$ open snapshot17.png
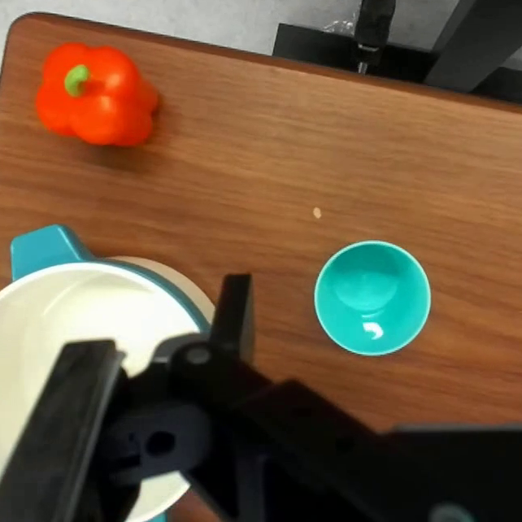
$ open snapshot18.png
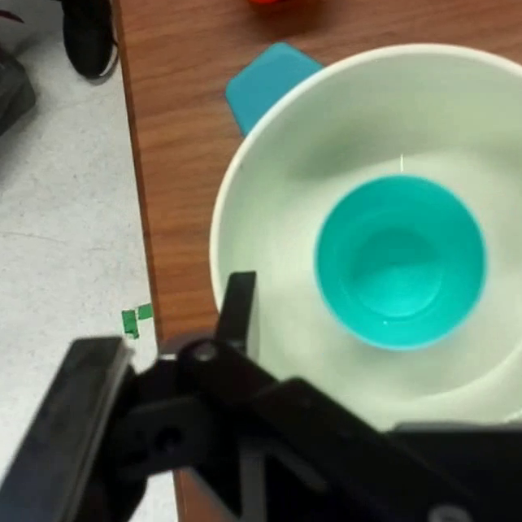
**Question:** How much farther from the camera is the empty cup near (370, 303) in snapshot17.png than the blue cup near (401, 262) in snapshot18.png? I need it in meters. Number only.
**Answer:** 0.096

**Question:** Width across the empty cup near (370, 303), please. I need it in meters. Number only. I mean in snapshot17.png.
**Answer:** 0.058

